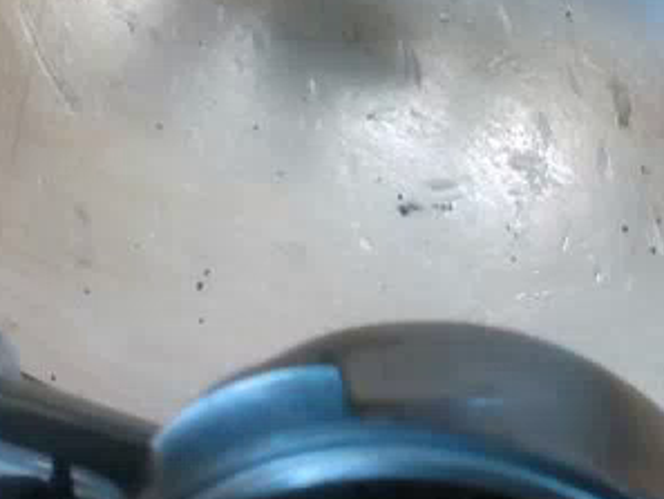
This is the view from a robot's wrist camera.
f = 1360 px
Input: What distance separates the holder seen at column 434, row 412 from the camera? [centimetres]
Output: 10.2 cm
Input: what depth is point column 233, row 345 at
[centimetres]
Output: 31.3 cm
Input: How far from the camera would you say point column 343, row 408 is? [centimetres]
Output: 10.4 cm
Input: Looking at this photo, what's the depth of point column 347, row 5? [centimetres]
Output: 28.3 cm
